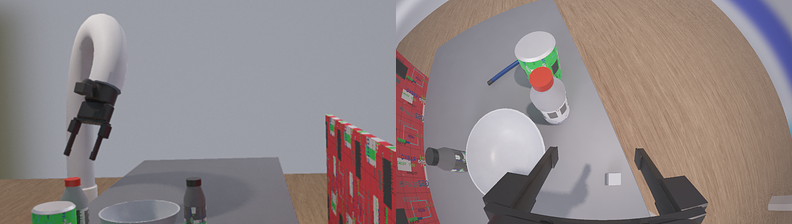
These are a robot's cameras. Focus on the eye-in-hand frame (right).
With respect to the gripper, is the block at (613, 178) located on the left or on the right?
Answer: Right
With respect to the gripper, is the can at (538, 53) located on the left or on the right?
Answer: Left
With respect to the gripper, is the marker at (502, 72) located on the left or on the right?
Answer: Left
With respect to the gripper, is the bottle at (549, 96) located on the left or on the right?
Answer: Left
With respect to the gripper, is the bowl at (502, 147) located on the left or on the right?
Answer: Left
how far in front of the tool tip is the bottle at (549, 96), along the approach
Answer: About 7.3 cm
